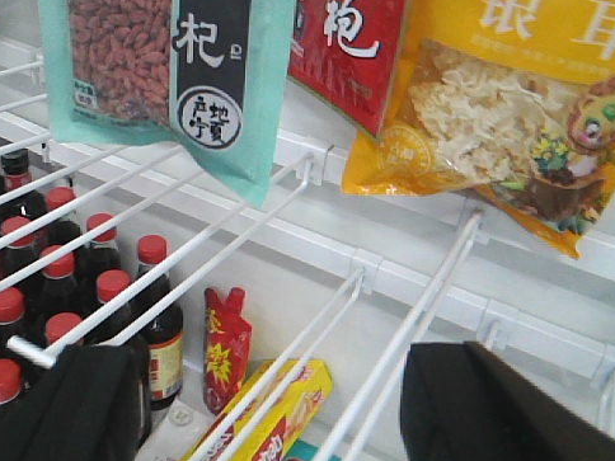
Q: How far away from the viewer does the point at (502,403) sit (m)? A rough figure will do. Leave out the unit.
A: 0.10
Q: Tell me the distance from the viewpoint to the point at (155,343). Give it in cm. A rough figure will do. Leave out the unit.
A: 70
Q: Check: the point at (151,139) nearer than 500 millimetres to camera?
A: Yes.
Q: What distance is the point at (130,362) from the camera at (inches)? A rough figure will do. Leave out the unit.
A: 4
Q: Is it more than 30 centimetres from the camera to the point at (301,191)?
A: Yes.
